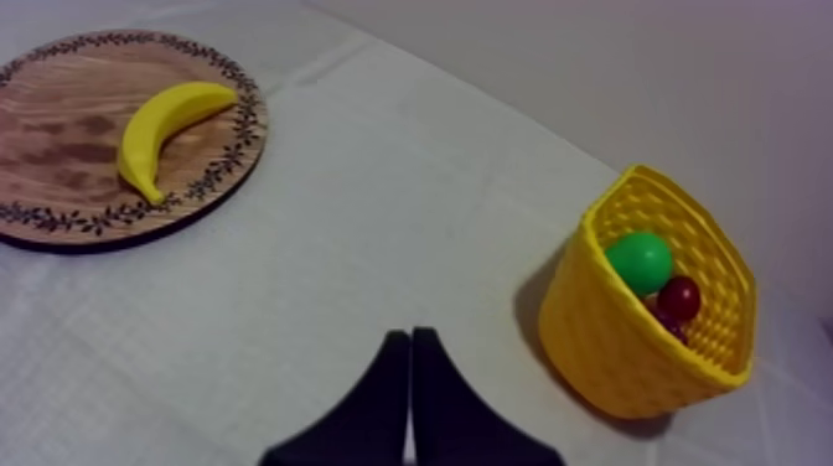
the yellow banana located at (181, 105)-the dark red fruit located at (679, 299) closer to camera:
The yellow banana
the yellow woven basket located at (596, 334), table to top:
4in
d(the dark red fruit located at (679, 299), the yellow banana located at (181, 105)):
19in
